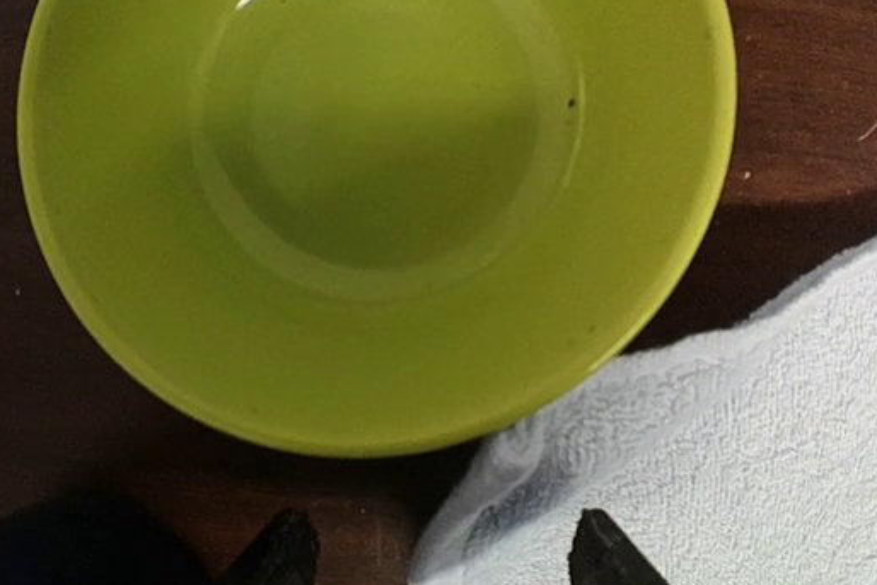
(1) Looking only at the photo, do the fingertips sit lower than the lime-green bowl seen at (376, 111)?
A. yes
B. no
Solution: A
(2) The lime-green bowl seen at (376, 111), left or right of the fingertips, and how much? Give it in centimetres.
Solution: 1.4 cm left.
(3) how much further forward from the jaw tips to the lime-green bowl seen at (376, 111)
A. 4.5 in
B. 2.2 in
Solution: B
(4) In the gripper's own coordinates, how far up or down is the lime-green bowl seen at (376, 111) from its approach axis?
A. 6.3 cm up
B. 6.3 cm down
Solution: A
